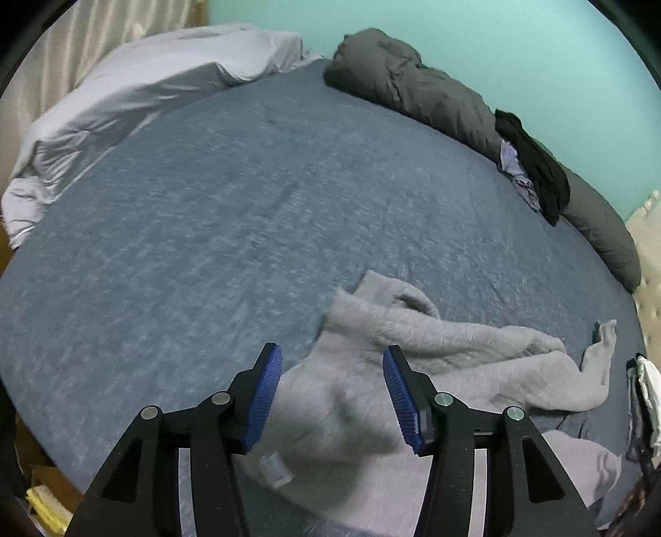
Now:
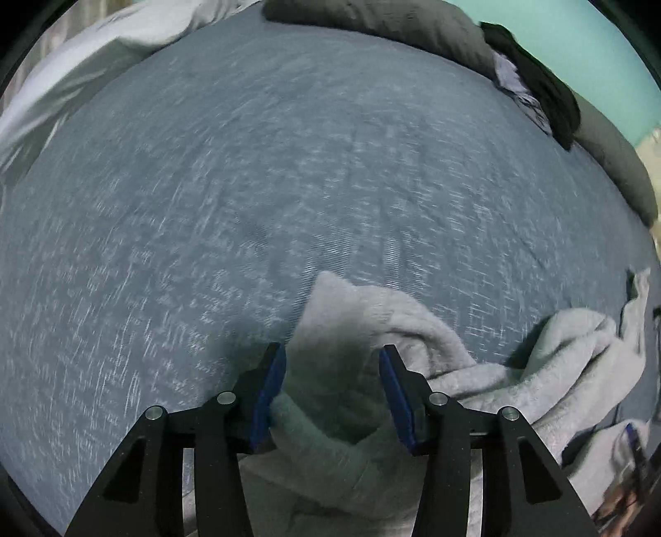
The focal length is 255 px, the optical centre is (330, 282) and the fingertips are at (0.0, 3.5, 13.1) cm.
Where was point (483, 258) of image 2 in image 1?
[458, 286]
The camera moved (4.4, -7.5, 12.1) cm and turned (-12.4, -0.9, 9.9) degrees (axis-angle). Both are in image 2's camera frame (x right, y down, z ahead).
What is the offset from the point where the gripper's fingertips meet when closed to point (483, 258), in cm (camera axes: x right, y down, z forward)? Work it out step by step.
Match in image 1: (458, 286)
Lens distortion: large, but it has little effect on this depth
Corrected for the turn = (458, 286) rotated by (12.4, 0.9, -9.9) degrees = (461, 207)
Parallax in y = 207 − 258 = -51 px
Pixels from centre = 207 − 282 = -75 px
Depth = (focal length × move down − pixels from centre × move ahead) / parallax = (255 × (-7.5) − (-75) × 12.1) / (-51) = (-1912.5 − (-907.5)) / (-51) = -1005 / (-51) = 19.7 cm
Right of the camera ≈ 13.7 cm
Down from the camera ≈ -2.1 cm
From the fingertips = (right, down, depth) − fingertips = (13.7, -2.1, 19.7) − (0.0, 3.5, 13.1) = (13.7, -5.6, 6.6) cm
Is that point where the fingertips would close? no
